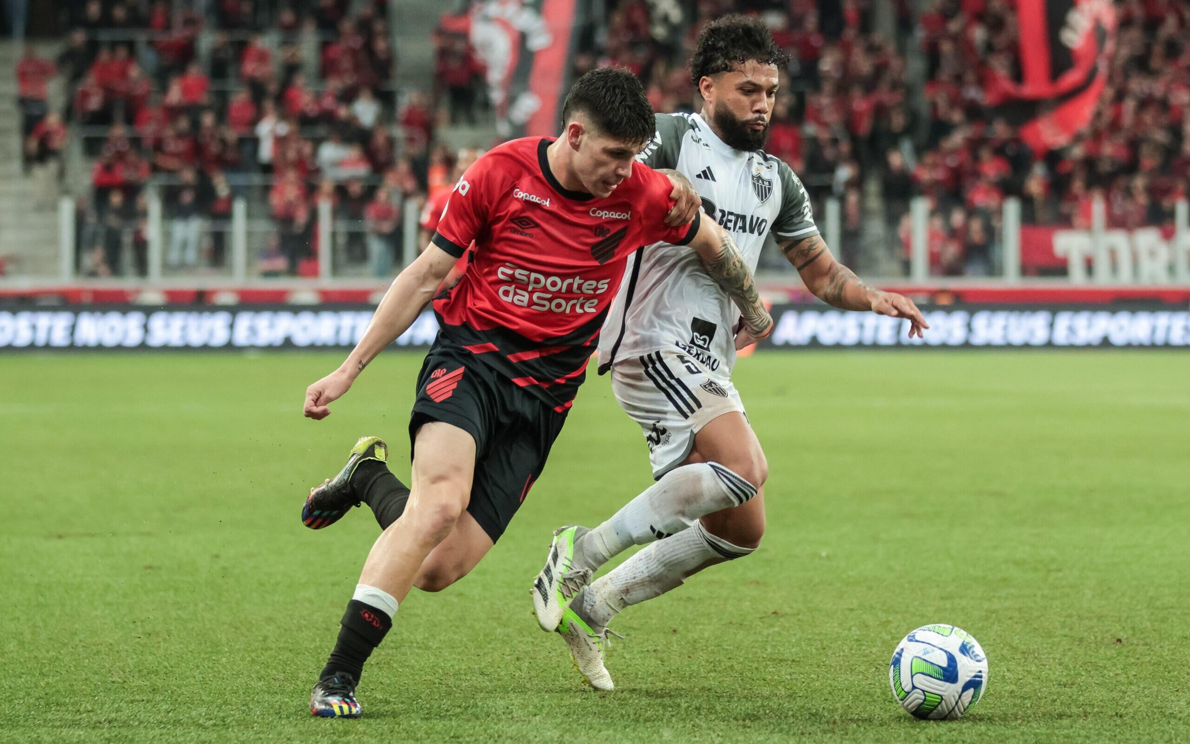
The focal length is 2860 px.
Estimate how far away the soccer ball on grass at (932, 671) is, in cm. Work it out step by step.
Edge pixels: (888, 671), (988, 671)
True size: about 29.0 cm
Size in pixels = 988 - 888 = 100 px
Depth = focal length * true size / size in pixels = 2860 * 29.0 / 100 = 829.4 cm
